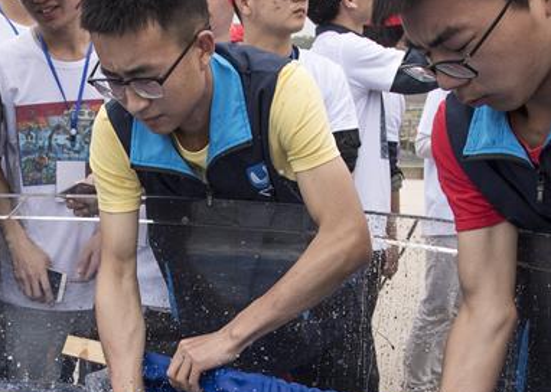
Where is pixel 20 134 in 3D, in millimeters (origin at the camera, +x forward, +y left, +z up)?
(2871, 842, 204)

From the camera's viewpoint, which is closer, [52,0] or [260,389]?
[260,389]

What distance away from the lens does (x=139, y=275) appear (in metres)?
2.60

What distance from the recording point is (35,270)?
8.91 ft

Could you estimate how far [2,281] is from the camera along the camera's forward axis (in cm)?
274

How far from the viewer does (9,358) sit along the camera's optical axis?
2.74m

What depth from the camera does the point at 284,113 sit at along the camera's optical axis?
2177 millimetres

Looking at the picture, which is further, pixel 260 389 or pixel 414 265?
pixel 414 265

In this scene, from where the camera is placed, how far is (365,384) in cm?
248

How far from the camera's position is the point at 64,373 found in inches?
105

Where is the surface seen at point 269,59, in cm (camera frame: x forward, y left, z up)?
(224, 2, 34)

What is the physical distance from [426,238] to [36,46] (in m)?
1.40

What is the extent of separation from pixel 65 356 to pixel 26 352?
0.53 feet

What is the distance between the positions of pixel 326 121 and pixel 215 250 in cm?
56

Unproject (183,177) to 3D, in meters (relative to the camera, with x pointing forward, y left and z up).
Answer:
(2.37, 0.25, 0.05)

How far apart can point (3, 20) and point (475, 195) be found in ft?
7.38

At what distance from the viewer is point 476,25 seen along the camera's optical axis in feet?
5.06

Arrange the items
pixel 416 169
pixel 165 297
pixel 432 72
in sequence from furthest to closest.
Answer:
1. pixel 416 169
2. pixel 165 297
3. pixel 432 72

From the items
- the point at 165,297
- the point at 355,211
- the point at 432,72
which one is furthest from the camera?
the point at 165,297

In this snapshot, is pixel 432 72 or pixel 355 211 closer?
pixel 432 72

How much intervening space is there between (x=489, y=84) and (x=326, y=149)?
613 mm

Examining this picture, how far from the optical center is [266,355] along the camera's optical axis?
96.6 inches

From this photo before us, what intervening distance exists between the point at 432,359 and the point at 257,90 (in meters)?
0.89
